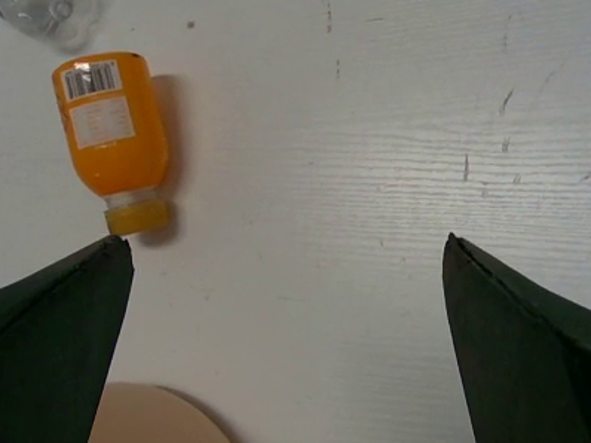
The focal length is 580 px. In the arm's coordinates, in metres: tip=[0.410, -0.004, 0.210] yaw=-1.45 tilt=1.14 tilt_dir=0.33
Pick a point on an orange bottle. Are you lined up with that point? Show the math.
Orange bottle: at (112, 138)
Going straight down, the gripper lands at: (448, 280)
Gap right in the image: about -0.199 m
Gap up in the image: about 0.090 m
Image right, in the arm's axes = (cos(yaw), sin(yaw)) = (cos(-1.45), sin(-1.45)) = (0.121, -0.993)
Image up, in the arm's axes = (-sin(yaw), cos(yaw)) = (0.993, 0.121)
Move = gap right * image right + gap up * image up = -0.199 * (0.121, -0.993) + 0.090 * (0.993, 0.121) = (0.065, 0.208) m
Goal = tip + move = (0.410, -0.004) + (0.065, 0.208) = (0.475, 0.204) m
Length of the move = sqrt(0.065^2 + 0.208^2) = 0.218 m
Lined up (within 0.02 m)? 0.218 >= 0.02, so no
